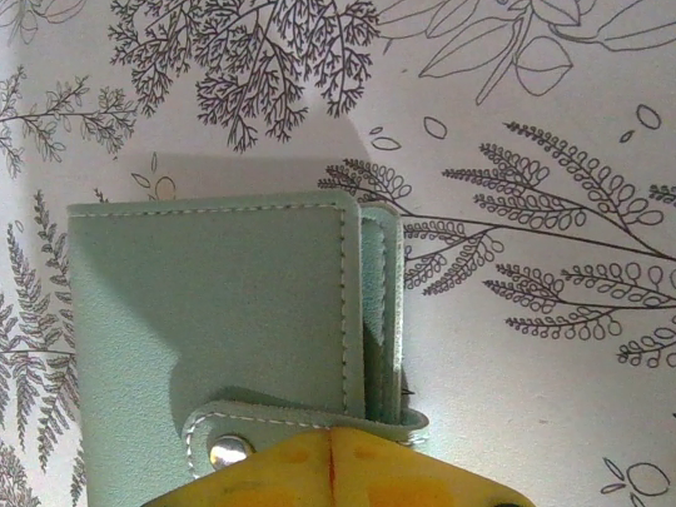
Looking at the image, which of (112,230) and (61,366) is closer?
(112,230)

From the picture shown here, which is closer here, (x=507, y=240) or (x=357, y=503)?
(x=357, y=503)

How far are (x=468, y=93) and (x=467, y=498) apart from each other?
0.07m

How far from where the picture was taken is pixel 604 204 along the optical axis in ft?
0.27

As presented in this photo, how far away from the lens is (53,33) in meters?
0.15

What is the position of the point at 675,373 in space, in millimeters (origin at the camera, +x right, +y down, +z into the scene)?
(54, 19, 78)

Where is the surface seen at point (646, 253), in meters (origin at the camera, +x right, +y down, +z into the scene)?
(0.050, 0.000, 0.079)

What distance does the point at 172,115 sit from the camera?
125 millimetres

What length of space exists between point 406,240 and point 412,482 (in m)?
0.04

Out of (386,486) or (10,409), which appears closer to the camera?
(386,486)

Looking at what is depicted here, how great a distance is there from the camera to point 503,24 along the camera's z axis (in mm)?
88

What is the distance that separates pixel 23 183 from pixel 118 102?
0.167ft

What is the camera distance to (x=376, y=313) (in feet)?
0.32

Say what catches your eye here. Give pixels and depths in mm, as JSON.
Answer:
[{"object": "small metal snap", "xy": [229, 448], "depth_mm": 94}]

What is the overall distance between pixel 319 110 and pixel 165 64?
0.159 feet

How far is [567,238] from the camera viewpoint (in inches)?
3.33

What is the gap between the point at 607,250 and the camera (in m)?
0.08

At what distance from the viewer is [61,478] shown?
6.07 inches
